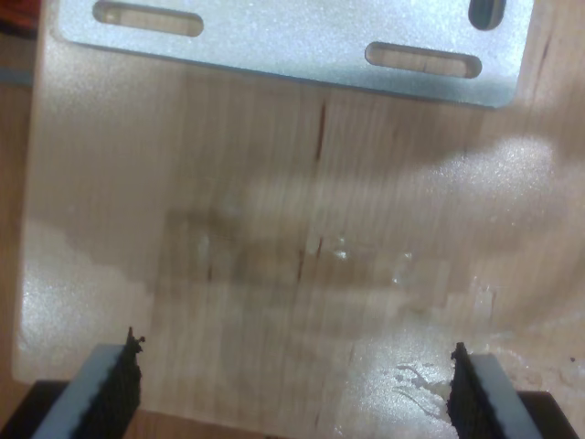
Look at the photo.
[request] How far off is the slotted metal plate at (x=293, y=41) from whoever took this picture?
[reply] Around 150 mm.
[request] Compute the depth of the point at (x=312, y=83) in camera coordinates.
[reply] Around 155 mm.
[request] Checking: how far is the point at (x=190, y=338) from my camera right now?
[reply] Around 174 mm.
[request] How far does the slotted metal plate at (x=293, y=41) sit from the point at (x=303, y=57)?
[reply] Around 5 mm.
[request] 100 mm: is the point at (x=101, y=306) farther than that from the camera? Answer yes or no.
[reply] Yes.
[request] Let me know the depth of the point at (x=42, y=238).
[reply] Around 172 mm.
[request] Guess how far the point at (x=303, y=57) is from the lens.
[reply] Around 150 mm.
